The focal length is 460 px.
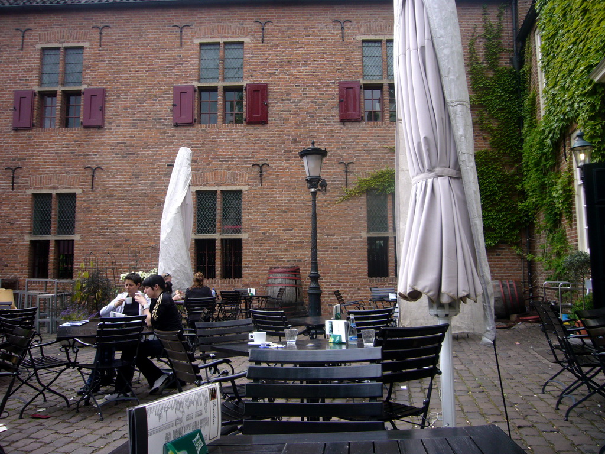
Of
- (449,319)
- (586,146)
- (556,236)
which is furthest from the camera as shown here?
(556,236)

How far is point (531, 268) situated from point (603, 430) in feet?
26.2

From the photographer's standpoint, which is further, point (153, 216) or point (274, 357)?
point (153, 216)

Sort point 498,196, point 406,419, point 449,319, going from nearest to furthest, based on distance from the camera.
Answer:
point 449,319 < point 406,419 < point 498,196

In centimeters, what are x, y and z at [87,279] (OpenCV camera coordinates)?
(-469, 115, 992)

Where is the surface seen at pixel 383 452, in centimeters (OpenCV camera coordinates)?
(26, 73, 148)

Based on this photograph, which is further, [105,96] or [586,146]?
[105,96]

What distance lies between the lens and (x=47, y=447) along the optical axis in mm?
3461

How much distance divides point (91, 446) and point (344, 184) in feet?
28.3

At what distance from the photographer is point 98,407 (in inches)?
165

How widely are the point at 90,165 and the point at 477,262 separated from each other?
437 inches

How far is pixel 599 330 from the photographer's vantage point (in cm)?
373

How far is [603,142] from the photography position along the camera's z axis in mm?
7031

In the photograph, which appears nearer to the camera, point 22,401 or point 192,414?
point 192,414

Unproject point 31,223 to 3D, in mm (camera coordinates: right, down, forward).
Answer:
(-6979, -84, 11711)

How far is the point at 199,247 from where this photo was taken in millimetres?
11688

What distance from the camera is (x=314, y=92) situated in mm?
11555

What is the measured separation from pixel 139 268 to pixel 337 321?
8595 mm

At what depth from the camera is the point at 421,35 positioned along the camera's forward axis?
303 centimetres

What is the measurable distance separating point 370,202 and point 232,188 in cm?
347

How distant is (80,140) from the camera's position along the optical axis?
38.5ft

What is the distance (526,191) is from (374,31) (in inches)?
215

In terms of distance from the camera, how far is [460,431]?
5.48ft
